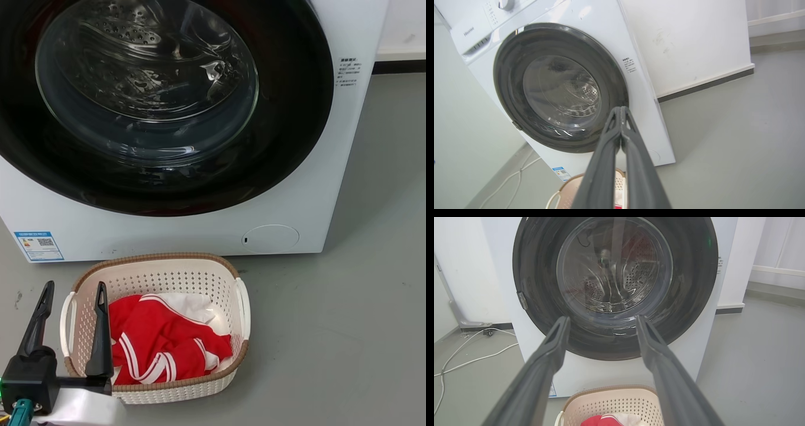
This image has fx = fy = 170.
- From this vantage point, how far off is the door at (697, 281)?
- approx. 42 centimetres
- Say the depth of the spot at (749, 262).
- approx. 107 centimetres
- Given 40 centimetres, is the spot at (732, 378) nearer the camera than that? Yes or no?
- no
- Guess how far the spot at (580, 342) is from the lens.
- approx. 47 centimetres
- What depth would a depth sensor at the camera report for the spot at (569, 245)?
- approx. 39 centimetres
- How far away from the viewer does the spot at (525, 246) sit?
- approx. 35 centimetres
- Which object lies further away from the lens, the spot at (599, 313) or the spot at (670, 218)?
- the spot at (599, 313)
